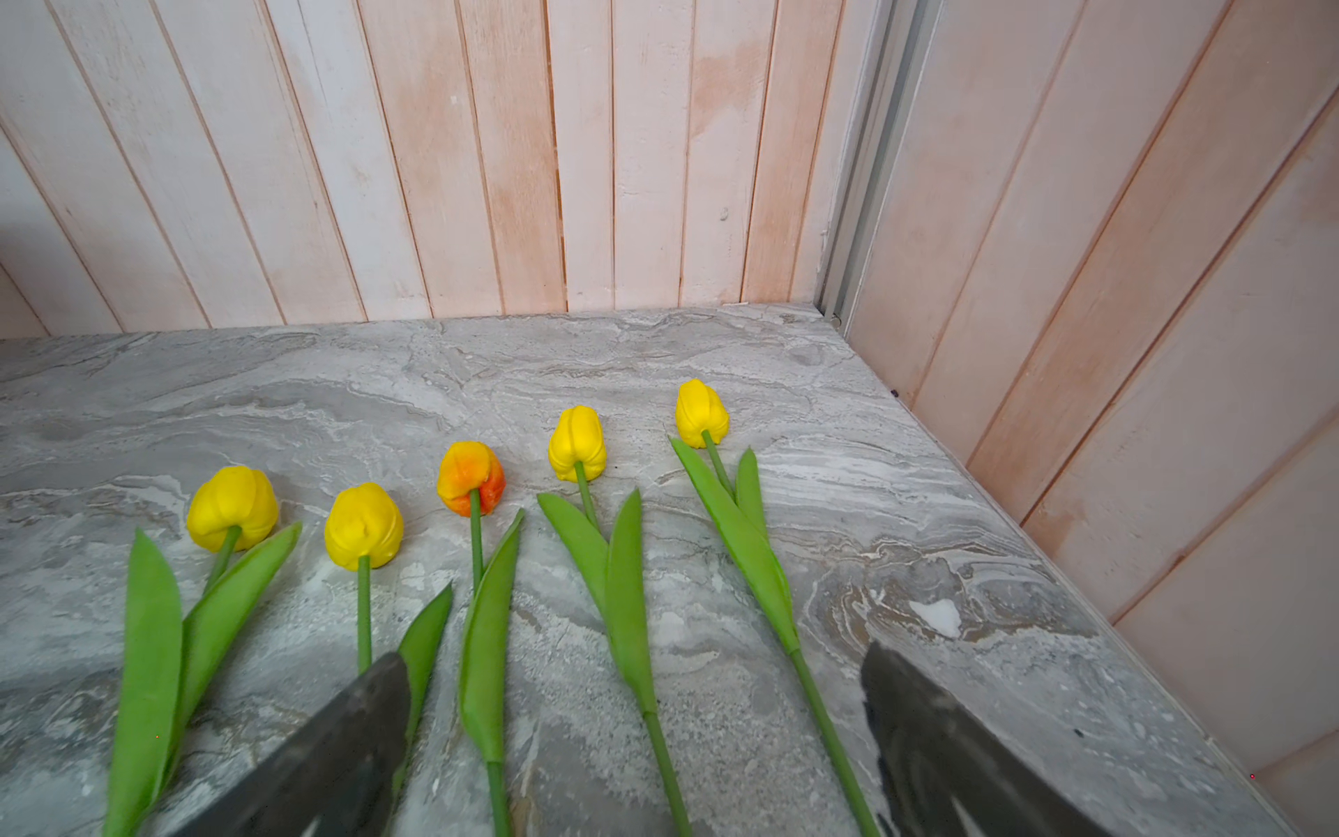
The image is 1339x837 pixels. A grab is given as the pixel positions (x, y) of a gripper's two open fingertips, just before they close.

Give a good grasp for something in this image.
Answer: [[318, 572], [423, 526]]

